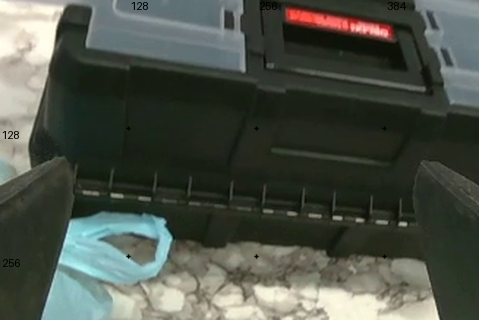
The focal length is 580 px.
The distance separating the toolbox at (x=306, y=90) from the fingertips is 0.24m.
